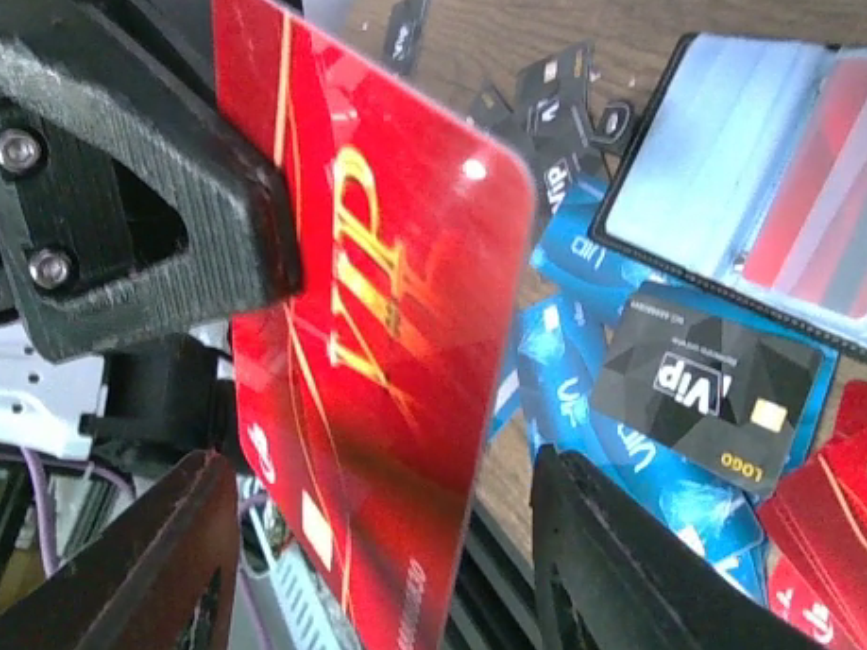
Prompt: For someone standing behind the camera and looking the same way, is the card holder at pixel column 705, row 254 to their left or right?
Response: Right

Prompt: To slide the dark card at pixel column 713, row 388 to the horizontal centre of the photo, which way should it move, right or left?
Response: Left

